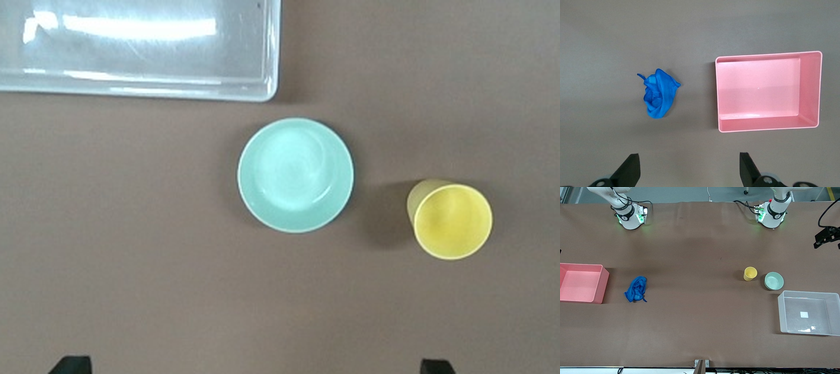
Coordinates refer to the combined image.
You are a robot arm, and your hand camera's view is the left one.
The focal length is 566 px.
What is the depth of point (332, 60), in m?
0.604
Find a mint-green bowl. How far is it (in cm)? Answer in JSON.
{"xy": [297, 176], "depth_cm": 62.6}
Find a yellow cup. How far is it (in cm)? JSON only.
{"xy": [448, 220], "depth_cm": 59.6}
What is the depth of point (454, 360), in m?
0.672
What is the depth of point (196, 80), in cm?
60.5
